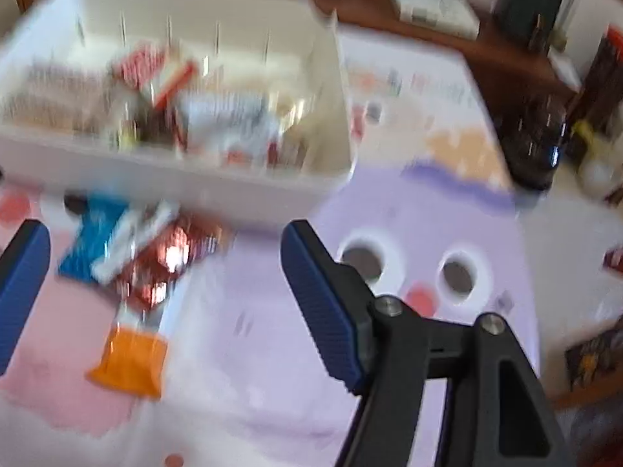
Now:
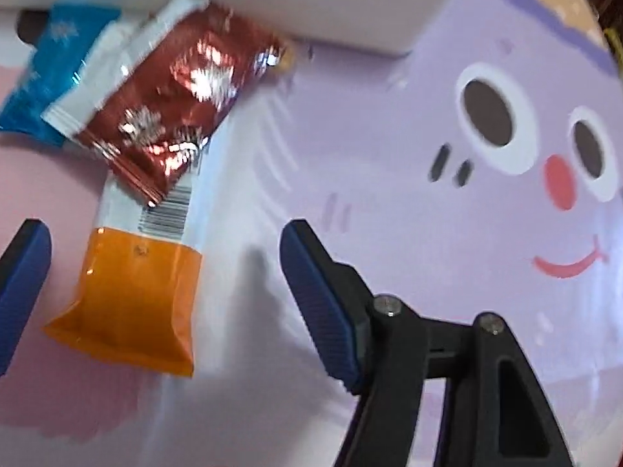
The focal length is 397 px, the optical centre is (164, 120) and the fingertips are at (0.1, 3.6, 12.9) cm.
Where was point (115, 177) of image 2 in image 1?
[125, 303]
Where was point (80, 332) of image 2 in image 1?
[104, 376]
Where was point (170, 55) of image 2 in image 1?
[156, 245]
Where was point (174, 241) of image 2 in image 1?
[153, 335]
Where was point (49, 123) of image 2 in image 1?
[92, 275]
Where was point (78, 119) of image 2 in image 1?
[107, 274]
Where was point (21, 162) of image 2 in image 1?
[72, 291]
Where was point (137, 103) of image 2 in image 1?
[138, 267]
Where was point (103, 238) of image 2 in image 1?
[118, 333]
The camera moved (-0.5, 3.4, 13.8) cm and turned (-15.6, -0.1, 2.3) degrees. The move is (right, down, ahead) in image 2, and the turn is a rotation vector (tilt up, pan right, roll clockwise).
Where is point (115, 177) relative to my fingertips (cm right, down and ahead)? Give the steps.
Same point in image 1: (125, 303)
Lens distortion: too large to triangulate
Depth ≈ 13.1 cm
Right of the camera = (x - centre x) × depth / focal length = (115 - 164) × 13.1 / 397 = -1.6 cm
Down from the camera = (y - centre y) × depth / focal length = (177 - 120) × 13.1 / 397 = 1.9 cm
Offset = (right, down, depth) - fingertips = (-1.6, 1.9, 13.1) - (0.1, 3.6, 12.9) = (-1.7, -1.7, 0.2) cm
Between the fingers? maybe
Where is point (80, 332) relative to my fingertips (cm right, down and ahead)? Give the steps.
Same point in image 1: (104, 376)
Lens distortion: too large to triangulate
Depth ≈ 11.3 cm
Right of the camera ≈ -2.7 cm
Down from the camera ≈ 6.9 cm
Offset = (right, down, depth) - fingertips = (-2.7, 6.9, 11.3) - (0.1, 3.6, 12.9) = (-2.8, 3.3, -1.6) cm
Between the fingers? no
